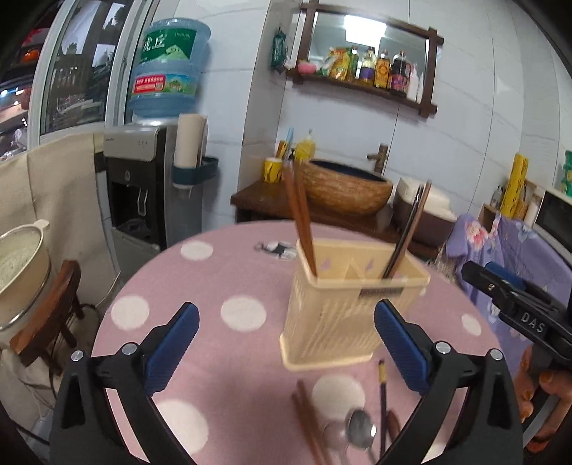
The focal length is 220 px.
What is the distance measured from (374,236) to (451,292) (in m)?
0.32

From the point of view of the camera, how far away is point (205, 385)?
0.664 ft

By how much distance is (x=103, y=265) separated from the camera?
2.323 ft

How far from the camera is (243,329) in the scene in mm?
291

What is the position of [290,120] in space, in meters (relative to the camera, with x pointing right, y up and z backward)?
(0.022, 0.613, -1.013)

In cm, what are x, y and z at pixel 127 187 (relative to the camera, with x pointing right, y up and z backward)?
(-59.3, 19.3, -64.4)

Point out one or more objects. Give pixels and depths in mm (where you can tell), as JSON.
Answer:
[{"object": "pink polka-dot table", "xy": [200, 286], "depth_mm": 348}, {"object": "metal spoon", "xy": [361, 432]}, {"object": "cream plastic utensil holder", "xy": [343, 315], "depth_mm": 195}]

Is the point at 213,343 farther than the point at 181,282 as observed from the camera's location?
No

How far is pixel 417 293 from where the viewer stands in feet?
0.66

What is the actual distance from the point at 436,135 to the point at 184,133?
1.14 metres

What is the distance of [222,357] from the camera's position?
24.3 centimetres

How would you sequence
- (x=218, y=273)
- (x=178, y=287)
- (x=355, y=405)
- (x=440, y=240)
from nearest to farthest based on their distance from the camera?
(x=355, y=405)
(x=178, y=287)
(x=218, y=273)
(x=440, y=240)

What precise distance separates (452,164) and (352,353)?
3.804 ft

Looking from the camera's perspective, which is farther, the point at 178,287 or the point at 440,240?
the point at 440,240

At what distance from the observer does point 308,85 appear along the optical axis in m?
0.91

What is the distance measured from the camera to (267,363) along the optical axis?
249 millimetres

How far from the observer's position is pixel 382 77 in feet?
2.40

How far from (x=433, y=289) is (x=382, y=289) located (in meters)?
0.38
